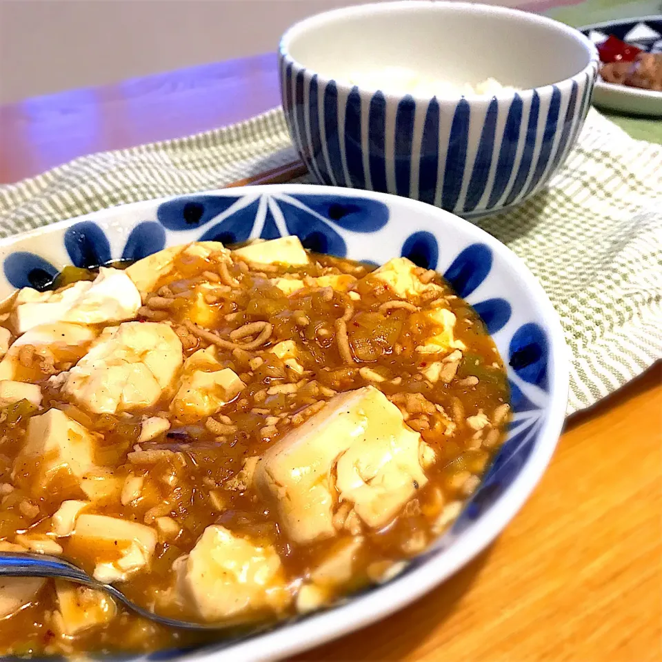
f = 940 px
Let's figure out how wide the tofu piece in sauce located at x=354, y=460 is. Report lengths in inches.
1.3 in.

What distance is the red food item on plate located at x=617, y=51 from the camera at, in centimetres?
47.0 cm.

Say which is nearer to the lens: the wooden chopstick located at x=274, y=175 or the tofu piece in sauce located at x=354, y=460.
The tofu piece in sauce.

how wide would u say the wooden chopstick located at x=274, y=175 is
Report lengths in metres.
0.006 m.

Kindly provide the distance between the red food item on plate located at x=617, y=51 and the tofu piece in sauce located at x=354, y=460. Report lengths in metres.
0.311 m.

